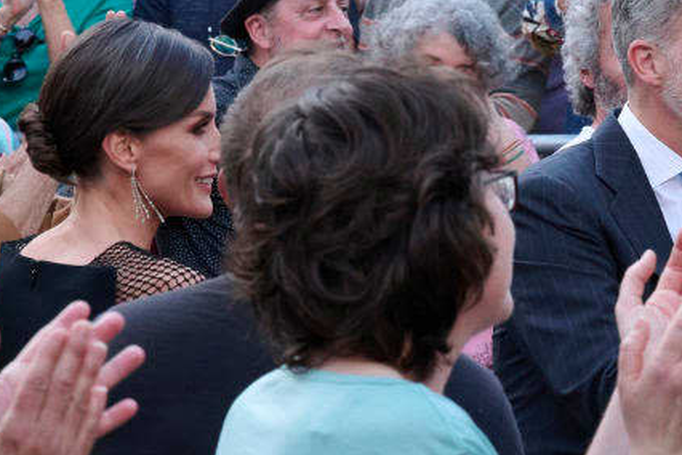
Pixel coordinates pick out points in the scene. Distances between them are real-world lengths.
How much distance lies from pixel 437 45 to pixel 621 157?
10.00 ft

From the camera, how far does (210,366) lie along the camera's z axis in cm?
484

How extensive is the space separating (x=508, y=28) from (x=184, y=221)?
4.60m

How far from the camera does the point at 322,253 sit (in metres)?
3.76

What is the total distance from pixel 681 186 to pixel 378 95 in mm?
3863

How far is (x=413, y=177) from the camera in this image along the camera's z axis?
147 inches

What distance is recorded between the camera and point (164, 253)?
762 centimetres

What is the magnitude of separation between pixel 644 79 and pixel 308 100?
4.08m

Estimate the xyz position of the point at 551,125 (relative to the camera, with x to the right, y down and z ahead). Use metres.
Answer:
(0.88, -0.43, 12.27)

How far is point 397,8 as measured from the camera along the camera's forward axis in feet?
35.4

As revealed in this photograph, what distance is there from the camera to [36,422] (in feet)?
12.1

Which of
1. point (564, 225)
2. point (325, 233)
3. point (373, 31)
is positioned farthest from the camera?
point (373, 31)

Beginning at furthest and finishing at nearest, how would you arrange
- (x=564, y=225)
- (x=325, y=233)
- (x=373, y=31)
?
(x=373, y=31) → (x=564, y=225) → (x=325, y=233)

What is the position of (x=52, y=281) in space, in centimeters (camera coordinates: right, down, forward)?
(-65, 12, 659)

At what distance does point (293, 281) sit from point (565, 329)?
3.13m

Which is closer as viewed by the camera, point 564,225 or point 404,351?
point 404,351

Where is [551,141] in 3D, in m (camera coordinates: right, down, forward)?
(0.82, -0.34, 11.45)

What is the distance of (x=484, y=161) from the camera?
3.88m

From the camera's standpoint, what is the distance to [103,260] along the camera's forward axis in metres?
6.49

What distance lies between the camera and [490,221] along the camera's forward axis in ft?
12.7

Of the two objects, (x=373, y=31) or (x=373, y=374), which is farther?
(x=373, y=31)

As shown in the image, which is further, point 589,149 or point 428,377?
point 589,149

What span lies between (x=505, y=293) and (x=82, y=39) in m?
3.22
